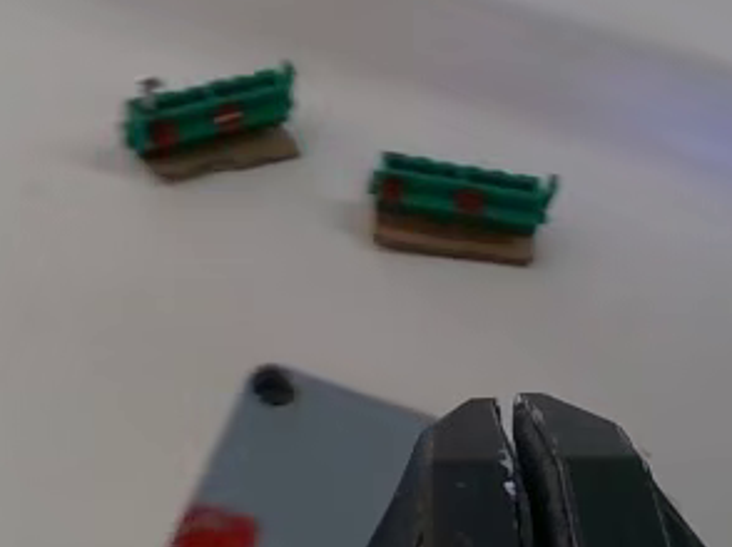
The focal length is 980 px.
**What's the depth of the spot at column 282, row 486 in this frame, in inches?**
5.6 in

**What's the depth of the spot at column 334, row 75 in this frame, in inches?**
11.6 in

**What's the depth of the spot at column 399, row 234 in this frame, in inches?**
9.8 in

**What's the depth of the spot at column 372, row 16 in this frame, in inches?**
12.6 in

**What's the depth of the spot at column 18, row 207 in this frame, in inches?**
9.2 in

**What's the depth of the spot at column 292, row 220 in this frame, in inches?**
9.9 in

